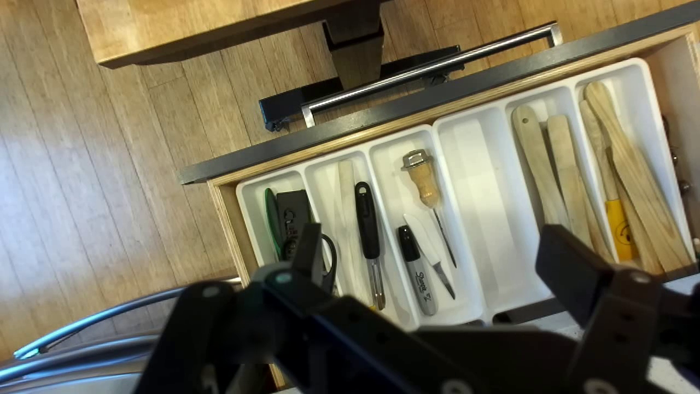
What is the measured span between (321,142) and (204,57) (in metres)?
0.996

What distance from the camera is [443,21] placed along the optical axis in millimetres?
1190

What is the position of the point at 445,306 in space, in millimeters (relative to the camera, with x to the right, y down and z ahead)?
(139, 161, 600)

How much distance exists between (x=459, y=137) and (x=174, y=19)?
0.386 meters

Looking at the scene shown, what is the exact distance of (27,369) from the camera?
32.53 inches

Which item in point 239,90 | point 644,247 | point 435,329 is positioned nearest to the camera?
point 435,329

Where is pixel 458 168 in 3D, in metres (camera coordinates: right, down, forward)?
(0.152, -0.044, 0.576)

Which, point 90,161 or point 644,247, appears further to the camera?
point 90,161

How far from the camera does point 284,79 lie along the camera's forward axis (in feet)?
4.213

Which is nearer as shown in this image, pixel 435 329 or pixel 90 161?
pixel 435 329

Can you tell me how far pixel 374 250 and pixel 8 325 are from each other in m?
1.567

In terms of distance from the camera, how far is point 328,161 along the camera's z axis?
57.1 centimetres

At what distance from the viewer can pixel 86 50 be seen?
1.318 metres

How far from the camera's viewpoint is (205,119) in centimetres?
131.5

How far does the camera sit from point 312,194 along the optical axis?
573 mm

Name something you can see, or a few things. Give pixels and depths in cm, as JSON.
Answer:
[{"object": "tray", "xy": [487, 191], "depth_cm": 58.0}]

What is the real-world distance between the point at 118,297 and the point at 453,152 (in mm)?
1334

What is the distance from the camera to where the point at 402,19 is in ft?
3.921
